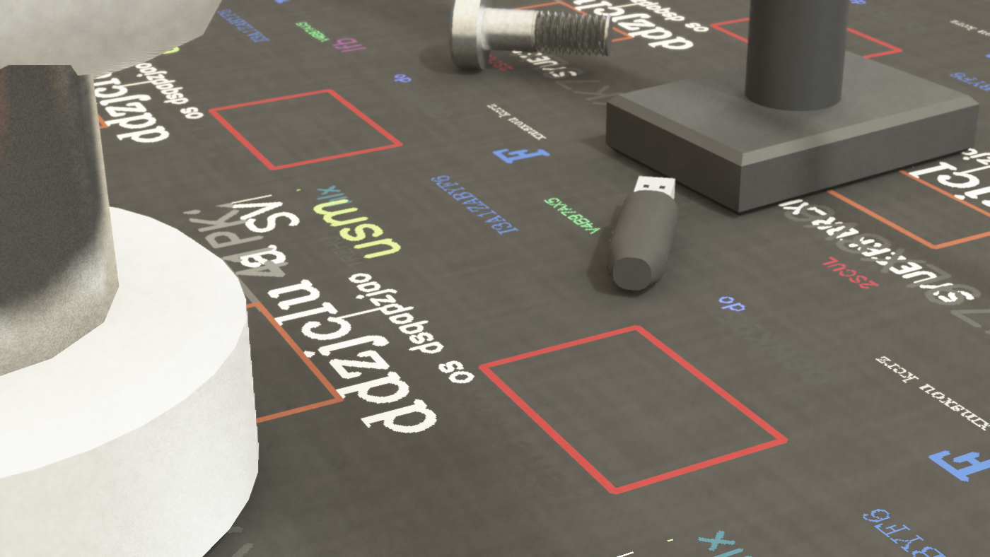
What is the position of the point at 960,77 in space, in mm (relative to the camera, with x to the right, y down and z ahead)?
(129, -56, 444)

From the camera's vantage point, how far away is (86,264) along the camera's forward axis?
0.760ft

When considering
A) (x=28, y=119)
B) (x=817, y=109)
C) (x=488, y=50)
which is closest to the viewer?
(x=28, y=119)

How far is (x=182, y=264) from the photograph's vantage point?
10.09 inches

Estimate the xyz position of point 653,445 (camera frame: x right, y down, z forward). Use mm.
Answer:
(27, 28, 272)

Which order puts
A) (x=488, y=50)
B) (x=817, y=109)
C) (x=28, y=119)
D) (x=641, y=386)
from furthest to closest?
(x=488, y=50) > (x=817, y=109) > (x=641, y=386) > (x=28, y=119)

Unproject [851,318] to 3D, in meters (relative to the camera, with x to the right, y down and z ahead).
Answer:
(0.070, 0.008, 0.313)

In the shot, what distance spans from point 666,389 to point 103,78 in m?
0.227

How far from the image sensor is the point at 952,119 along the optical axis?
0.383 meters

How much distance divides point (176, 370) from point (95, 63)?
4.5cm

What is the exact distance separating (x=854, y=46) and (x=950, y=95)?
0.088 m

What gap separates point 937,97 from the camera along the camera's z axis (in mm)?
384

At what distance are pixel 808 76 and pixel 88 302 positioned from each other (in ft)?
0.652

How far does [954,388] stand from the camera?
0.945 feet

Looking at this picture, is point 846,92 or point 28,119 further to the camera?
point 846,92

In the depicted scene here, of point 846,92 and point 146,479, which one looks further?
point 846,92

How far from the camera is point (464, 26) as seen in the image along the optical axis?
440 mm

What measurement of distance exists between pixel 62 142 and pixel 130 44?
0.058 feet

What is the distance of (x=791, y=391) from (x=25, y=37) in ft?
0.490

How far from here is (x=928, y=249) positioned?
34.2 cm

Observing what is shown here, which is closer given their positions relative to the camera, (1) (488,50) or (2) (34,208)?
(2) (34,208)

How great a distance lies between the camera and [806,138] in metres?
0.361

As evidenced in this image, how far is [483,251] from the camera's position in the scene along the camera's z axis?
13.49 inches
